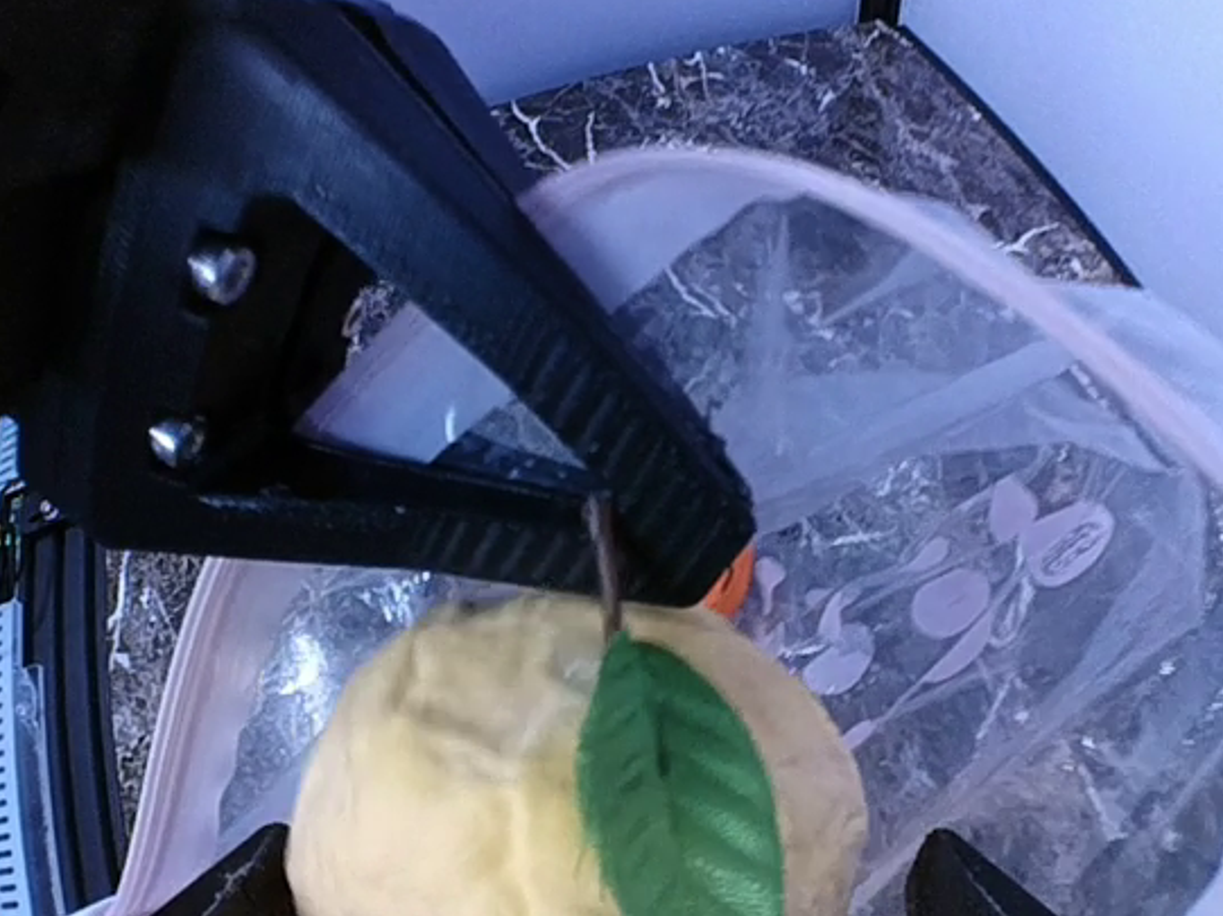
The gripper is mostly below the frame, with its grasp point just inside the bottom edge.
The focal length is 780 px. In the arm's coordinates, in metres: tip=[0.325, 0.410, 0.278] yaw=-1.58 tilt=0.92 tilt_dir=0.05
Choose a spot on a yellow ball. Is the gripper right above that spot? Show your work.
Yellow ball: at (457, 910)
Going straight down, the gripper lands at: (608, 880)
Offset right in the picture ≈ -0.012 m
Offset up in the picture ≈ -0.002 m
Picture right, in the arm's axes = (cos(yaw), sin(yaw)) = (cos(-1.58), sin(-1.58)) = (-0.009, -1.000)
Picture up, in the arm's axes = (-sin(yaw), cos(yaw)) = (1.000, -0.009)
Move = offset right * picture right + offset up * picture up = -0.012 * (-0.009, -1.000) + (-0.002) * (1.000, -0.009) = (-0.002, 0.012) m
Target = tip + move = (0.325, 0.410) + (-0.002, 0.012) = (0.323, 0.422) m
Distance to move = sqrt((-0.002)^2 + 0.012^2) = 0.012 m
Lined up (within 0.02 m)? 0.012 < 0.02, so yes
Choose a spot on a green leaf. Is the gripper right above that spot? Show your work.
Green leaf: at (674, 790)
Going straight down, the gripper lands at: (608, 880)
Offset right in the picture ≈ 0.009 m
Offset up in the picture ≈ 0.010 m
Picture right, in the arm's axes = (cos(yaw), sin(yaw)) = (cos(-1.58), sin(-1.58)) = (-0.009, -1.000)
Picture up, in the arm's axes = (-sin(yaw), cos(yaw)) = (1.000, -0.009)
Move = offset right * picture right + offset up * picture up = 0.009 * (-0.009, -1.000) + 0.010 * (1.000, -0.009) = (0.010, -0.009) m
Target = tip + move = (0.325, 0.410) + (0.010, -0.009) = (0.335, 0.401) m
Distance to move = sqrt(0.010^2 + (-0.009)^2) = 0.013 m
Lined up (within 0.02 m)? 0.013 < 0.02, so yes
